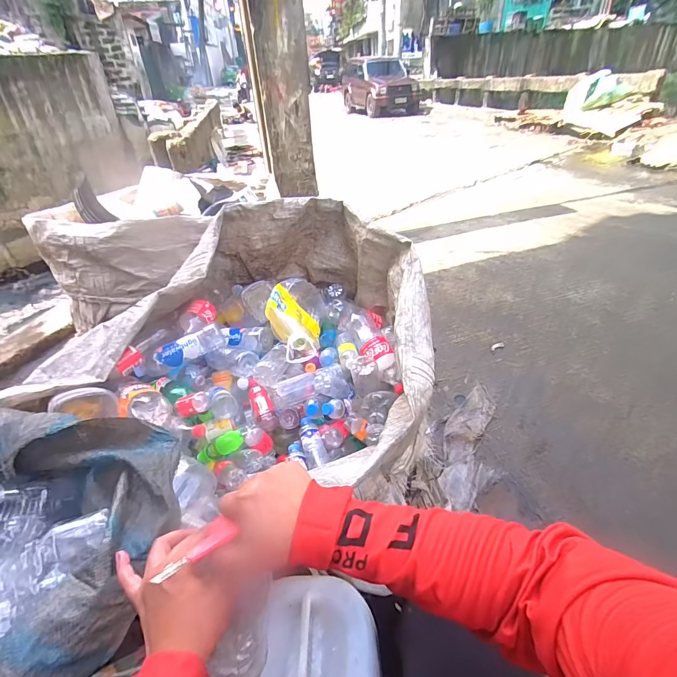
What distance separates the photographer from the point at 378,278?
132.2 cm

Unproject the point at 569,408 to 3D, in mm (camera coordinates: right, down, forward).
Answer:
(897, 271, 1462)

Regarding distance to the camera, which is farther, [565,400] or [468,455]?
[565,400]

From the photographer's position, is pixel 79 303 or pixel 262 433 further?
pixel 79 303

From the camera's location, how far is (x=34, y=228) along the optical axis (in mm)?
1563

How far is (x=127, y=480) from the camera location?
1.881ft

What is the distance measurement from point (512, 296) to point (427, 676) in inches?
82.73

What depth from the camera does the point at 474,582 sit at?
0.306m

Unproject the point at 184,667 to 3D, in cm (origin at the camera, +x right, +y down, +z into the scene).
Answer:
(-11.7, 25.0, 28.5)

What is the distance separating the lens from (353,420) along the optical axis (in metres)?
1.022

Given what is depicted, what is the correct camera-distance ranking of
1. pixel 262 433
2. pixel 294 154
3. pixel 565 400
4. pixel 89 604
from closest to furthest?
pixel 89 604 < pixel 262 433 < pixel 565 400 < pixel 294 154

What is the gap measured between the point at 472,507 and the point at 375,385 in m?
0.518

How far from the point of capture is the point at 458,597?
309mm

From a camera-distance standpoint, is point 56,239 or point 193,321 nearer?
point 193,321

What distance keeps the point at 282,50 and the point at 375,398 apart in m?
1.964

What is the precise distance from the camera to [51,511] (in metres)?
0.630

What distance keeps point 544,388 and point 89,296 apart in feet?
6.563

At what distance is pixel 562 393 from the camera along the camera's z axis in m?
1.551

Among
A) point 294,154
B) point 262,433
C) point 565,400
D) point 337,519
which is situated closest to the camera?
point 337,519

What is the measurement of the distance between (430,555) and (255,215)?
1.248 meters

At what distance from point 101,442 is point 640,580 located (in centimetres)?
76.3

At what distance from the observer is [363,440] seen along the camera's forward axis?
100.0cm

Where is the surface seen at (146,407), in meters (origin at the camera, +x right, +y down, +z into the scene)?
(-0.455, 0.162, 0.891)
